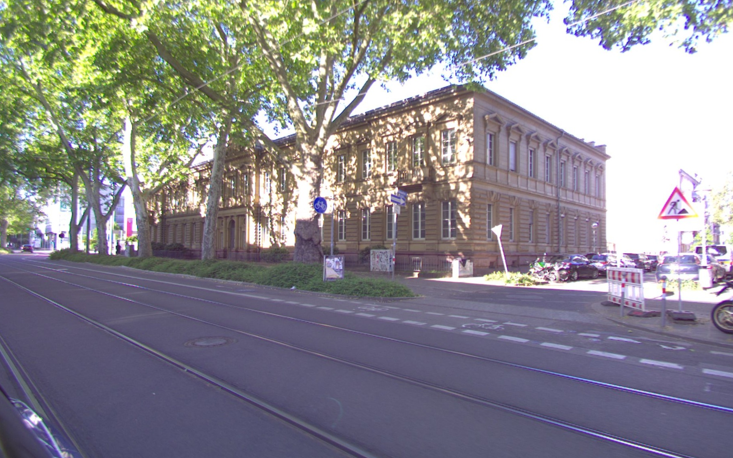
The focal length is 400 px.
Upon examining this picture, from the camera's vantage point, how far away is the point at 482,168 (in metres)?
23.3

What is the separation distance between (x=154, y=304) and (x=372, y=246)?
58.5 ft

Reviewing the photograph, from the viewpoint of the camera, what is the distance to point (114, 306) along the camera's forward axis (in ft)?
32.6

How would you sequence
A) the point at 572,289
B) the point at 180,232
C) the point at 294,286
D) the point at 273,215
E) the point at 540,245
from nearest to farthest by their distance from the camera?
the point at 294,286 < the point at 572,289 < the point at 540,245 < the point at 273,215 < the point at 180,232

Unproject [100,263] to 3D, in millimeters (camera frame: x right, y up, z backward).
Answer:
(-21536, -2743, -32777)

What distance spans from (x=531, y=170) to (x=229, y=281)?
21.3 metres

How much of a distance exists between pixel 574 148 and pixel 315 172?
84.7 feet

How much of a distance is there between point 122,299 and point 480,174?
18.5 metres

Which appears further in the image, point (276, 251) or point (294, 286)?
point (276, 251)

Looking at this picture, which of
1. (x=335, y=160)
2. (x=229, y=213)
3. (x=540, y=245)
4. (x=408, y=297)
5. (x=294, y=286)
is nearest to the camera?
(x=408, y=297)

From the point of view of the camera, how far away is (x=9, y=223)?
230ft

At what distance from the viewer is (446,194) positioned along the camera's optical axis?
23.6 metres

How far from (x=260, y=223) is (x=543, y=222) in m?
24.2

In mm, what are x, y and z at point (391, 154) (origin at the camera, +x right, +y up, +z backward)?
(1663, 4803, -26931)

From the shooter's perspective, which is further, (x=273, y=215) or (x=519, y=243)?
(x=273, y=215)

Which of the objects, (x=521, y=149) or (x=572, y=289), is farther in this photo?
(x=521, y=149)

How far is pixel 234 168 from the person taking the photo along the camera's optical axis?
4018cm

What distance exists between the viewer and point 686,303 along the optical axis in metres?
12.0

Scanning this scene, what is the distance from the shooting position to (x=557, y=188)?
30586mm

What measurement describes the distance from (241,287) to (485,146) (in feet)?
51.1

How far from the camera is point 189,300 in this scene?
1137cm

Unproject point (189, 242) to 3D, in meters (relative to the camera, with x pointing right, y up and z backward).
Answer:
(-21.01, -1.52, -47.99)

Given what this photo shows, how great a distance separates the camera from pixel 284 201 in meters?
35.3
